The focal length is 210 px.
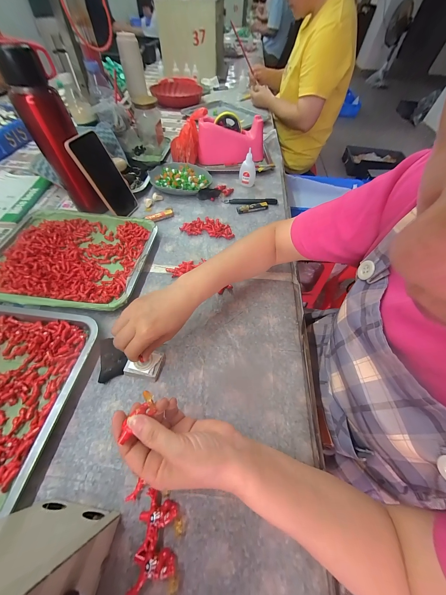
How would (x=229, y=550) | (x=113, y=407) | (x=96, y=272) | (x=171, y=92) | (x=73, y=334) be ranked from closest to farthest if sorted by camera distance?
(x=229, y=550), (x=113, y=407), (x=73, y=334), (x=96, y=272), (x=171, y=92)

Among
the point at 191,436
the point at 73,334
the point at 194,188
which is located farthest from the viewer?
the point at 194,188

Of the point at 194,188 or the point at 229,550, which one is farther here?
the point at 194,188

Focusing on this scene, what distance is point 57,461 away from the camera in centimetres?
25.4

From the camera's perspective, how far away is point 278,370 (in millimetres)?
320

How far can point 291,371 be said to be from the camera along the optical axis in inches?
12.59

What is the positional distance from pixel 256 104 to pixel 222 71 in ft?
2.540

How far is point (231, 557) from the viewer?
216 mm

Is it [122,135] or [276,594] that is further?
[122,135]

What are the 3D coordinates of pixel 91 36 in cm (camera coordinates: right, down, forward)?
(-33.3, -66.2, 52.5)

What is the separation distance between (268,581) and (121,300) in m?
0.387

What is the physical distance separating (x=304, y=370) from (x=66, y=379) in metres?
0.353

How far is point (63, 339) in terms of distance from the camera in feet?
1.054

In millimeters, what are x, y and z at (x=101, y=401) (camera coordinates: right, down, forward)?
(-171, 147, 292)

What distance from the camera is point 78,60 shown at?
56.1 centimetres

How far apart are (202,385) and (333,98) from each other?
1.110 meters

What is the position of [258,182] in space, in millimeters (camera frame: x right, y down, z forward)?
(102, -333, 599)

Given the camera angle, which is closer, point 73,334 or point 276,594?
point 276,594

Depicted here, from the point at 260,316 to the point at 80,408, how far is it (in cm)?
30.3

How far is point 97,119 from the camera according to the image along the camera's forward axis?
1.793 ft

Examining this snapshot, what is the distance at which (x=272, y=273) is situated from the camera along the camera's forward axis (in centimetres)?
42.4

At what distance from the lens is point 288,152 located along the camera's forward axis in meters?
0.979

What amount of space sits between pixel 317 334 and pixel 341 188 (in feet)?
2.532
